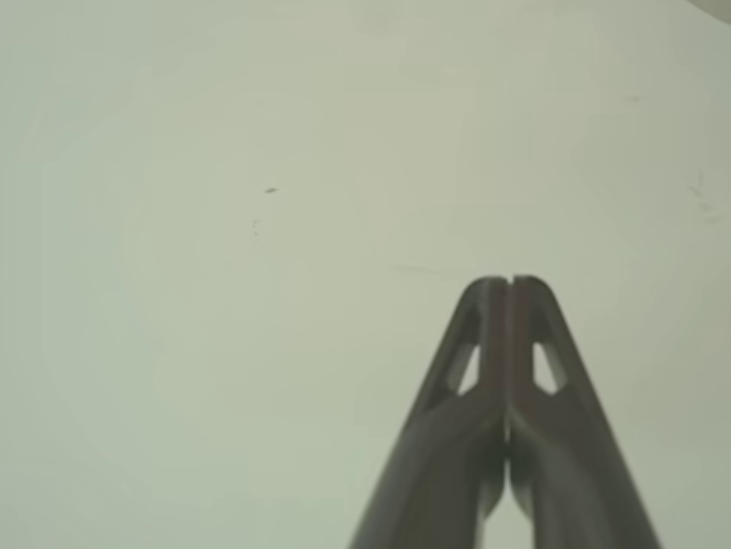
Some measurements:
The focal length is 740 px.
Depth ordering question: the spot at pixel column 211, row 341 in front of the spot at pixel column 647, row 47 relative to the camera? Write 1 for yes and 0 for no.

0

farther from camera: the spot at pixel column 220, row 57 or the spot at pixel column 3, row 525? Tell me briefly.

The spot at pixel column 3, row 525 is more distant.

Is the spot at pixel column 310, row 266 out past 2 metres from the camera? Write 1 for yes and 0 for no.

0

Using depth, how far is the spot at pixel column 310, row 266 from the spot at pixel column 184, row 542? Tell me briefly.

roughly 0.35 metres

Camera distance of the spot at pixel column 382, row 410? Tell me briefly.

The depth is 0.76 metres.

